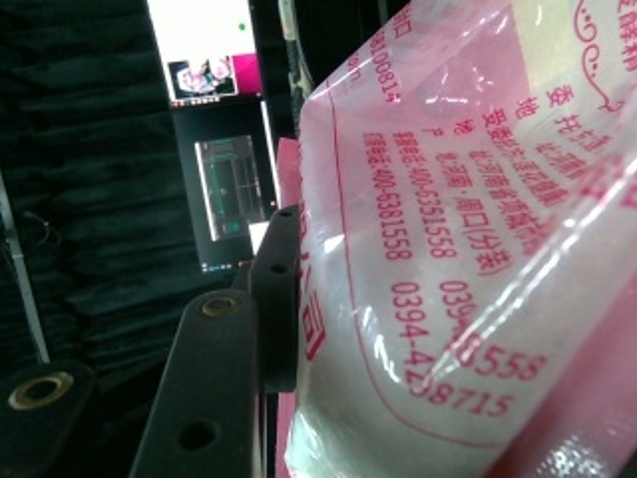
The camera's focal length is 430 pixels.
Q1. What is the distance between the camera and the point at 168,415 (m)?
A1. 0.06

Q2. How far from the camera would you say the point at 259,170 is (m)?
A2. 1.87

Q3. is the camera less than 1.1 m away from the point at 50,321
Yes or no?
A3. no

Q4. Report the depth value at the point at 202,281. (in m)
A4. 2.33

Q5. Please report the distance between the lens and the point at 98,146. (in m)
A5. 2.26

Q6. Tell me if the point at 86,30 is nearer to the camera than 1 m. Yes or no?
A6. no

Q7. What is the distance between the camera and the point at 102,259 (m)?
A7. 2.34

